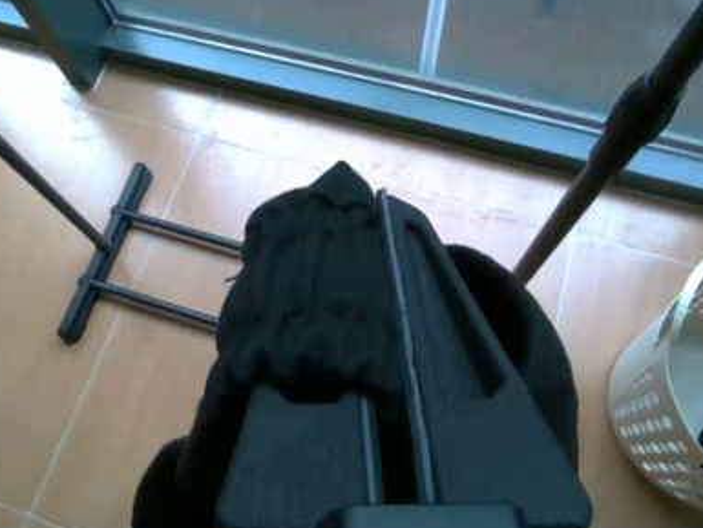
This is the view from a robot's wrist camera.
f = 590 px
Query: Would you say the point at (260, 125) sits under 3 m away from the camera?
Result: Yes
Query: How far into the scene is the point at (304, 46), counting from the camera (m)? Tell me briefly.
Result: Around 1.3 m.
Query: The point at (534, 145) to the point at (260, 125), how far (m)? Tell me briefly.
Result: It comes to 0.6 m.
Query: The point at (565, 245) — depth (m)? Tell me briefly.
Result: The depth is 1.2 m.
